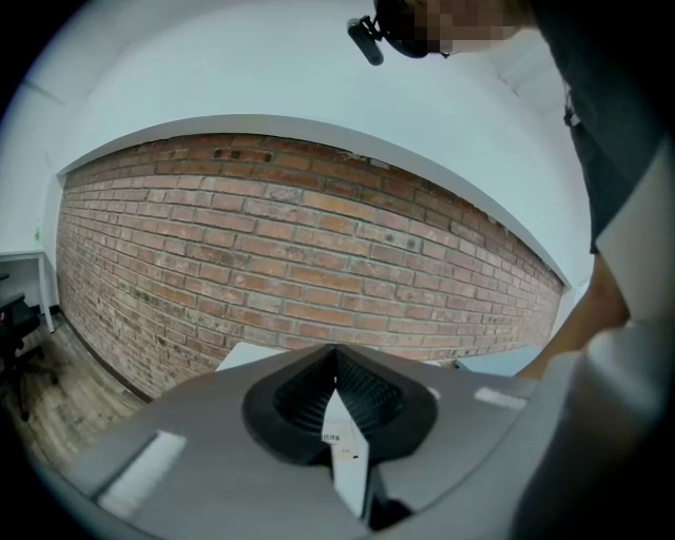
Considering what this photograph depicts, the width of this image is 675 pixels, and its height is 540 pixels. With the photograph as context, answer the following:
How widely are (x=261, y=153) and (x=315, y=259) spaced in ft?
1.292

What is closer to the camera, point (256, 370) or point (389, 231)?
point (256, 370)

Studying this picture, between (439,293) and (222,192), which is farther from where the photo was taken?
(439,293)

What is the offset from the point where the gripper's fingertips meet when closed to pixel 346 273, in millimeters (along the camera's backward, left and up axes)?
(-381, -21, 40)

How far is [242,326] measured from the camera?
0.468 metres

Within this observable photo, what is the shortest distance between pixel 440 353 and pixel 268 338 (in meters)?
0.703

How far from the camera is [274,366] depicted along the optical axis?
68 mm

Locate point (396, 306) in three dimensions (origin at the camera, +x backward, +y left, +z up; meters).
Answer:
(-0.525, -0.204, -0.128)

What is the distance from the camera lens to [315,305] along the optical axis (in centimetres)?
49.2

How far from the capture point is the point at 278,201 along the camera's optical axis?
0.444 m

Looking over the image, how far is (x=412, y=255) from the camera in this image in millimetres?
513

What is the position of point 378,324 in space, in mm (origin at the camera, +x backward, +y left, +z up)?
(-524, -142, -190)

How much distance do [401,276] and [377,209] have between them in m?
0.237

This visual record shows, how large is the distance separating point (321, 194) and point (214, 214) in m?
0.348

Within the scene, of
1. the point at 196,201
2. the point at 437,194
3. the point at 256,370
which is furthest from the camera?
the point at 437,194

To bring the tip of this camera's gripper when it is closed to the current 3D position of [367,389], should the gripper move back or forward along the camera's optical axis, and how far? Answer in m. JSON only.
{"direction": "back", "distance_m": 0.039}

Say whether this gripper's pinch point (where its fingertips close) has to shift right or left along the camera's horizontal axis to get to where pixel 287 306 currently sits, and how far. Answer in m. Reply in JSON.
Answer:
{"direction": "left", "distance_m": 0.164}

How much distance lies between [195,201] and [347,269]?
56.0 centimetres

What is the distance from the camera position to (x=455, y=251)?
0.534 metres

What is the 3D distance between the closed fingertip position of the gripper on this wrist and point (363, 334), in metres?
0.454

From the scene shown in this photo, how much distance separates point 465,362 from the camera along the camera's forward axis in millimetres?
569

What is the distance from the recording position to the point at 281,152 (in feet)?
1.393

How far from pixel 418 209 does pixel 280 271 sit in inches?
19.81

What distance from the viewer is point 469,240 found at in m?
0.540

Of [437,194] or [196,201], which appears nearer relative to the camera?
[196,201]

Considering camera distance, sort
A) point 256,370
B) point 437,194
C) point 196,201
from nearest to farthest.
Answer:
point 256,370 → point 196,201 → point 437,194

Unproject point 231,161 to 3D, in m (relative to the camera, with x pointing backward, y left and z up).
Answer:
(-0.406, 0.346, 0.354)
